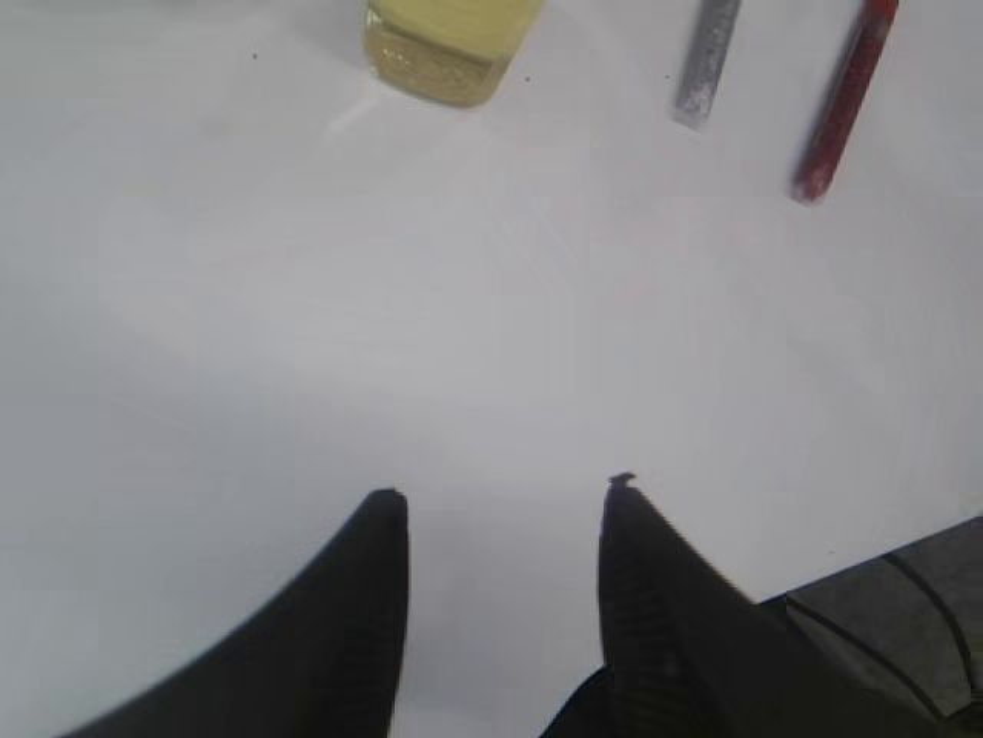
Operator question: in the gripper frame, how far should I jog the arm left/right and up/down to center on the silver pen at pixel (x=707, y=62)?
Go 0.093 m right and 0.068 m up.

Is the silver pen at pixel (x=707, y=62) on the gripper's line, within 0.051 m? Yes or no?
no

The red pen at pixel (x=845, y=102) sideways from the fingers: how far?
About 0.163 m right, I think.

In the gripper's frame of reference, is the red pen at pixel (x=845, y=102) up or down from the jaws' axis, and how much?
Nudge it 0.050 m up.

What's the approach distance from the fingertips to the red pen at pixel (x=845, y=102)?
Close to 0.276 m.

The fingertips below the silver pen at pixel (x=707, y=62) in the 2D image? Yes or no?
Yes.

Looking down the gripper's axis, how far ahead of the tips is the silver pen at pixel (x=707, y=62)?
Around 0.266 m forward.

